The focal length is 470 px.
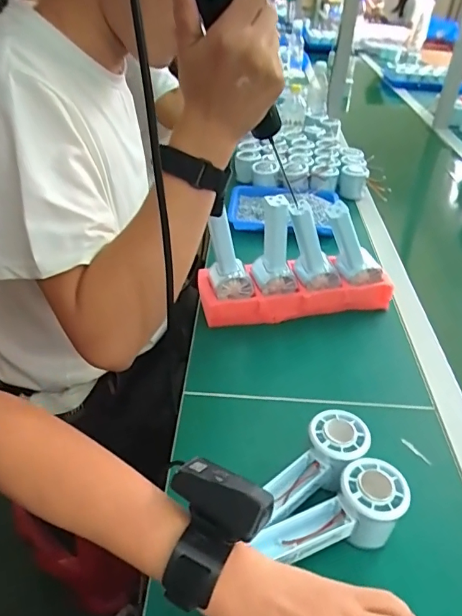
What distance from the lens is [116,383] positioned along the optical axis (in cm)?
70.5

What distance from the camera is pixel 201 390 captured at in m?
0.56

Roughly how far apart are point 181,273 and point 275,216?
0.18 m

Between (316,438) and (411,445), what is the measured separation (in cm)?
13.7

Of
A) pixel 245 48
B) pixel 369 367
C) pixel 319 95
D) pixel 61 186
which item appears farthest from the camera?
pixel 319 95

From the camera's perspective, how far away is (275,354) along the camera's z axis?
0.64 metres

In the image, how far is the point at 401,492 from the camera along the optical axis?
1.320ft

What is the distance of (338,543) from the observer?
0.41 m

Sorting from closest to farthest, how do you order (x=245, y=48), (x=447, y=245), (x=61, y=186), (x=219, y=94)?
(x=245, y=48) → (x=219, y=94) → (x=61, y=186) → (x=447, y=245)

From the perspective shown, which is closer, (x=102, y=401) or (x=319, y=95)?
(x=102, y=401)

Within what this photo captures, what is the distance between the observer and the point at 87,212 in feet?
1.58

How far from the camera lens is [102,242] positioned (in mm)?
485

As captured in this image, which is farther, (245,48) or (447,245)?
(447,245)

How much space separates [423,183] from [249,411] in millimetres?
1381

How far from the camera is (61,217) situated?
0.46 metres

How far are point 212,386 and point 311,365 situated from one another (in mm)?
153

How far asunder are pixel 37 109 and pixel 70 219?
0.439 feet

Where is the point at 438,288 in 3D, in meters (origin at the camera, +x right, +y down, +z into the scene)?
(0.917, -0.088, 2.078)

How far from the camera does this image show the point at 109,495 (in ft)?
1.10

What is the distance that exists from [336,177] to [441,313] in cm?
127.7

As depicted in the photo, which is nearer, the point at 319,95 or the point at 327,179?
the point at 327,179

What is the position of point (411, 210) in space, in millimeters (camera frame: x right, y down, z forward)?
(653, -353, 1702)

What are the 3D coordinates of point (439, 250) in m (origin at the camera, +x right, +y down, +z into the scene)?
(0.926, -0.257, 2.087)
